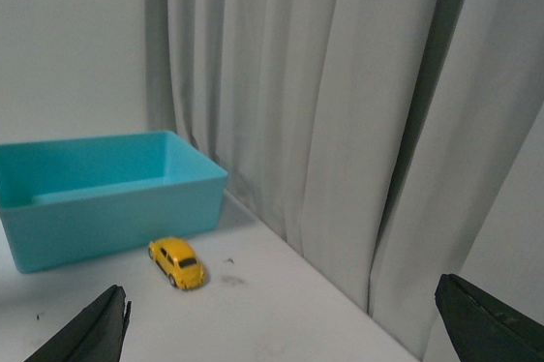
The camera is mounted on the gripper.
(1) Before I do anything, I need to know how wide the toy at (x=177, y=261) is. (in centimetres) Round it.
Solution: About 5 centimeters
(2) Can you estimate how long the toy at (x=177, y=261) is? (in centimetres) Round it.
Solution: About 9 centimeters
